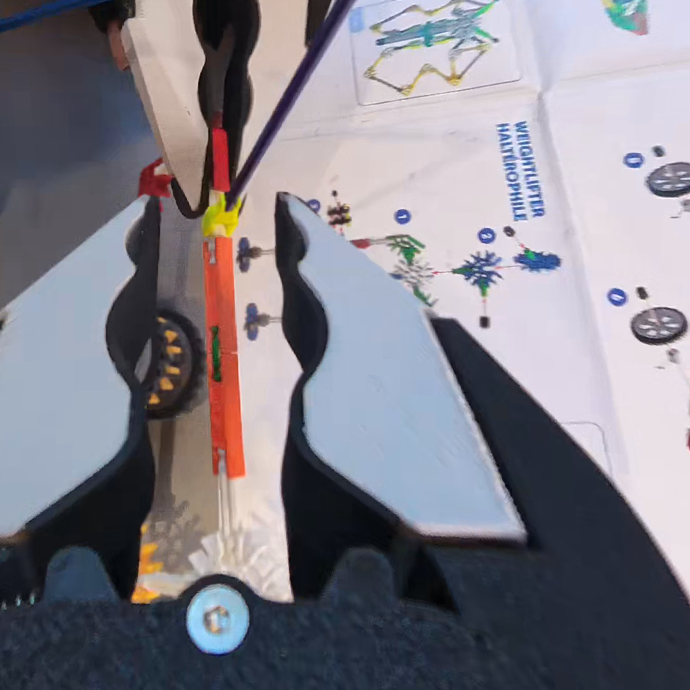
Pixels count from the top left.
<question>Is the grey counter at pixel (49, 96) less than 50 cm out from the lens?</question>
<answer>Yep</answer>
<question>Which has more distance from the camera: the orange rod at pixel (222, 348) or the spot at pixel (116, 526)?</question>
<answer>The orange rod at pixel (222, 348) sits farther back.</answer>
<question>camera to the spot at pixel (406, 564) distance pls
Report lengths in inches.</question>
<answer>Depth: 2.8 in.</answer>
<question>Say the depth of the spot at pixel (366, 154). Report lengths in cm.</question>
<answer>Somewhere near 24.7 cm.</answer>
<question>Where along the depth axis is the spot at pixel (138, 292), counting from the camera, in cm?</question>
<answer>The spot at pixel (138, 292) sits about 9.6 cm away.</answer>
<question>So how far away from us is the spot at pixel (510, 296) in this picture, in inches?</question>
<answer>About 9.3 in from the camera.</answer>
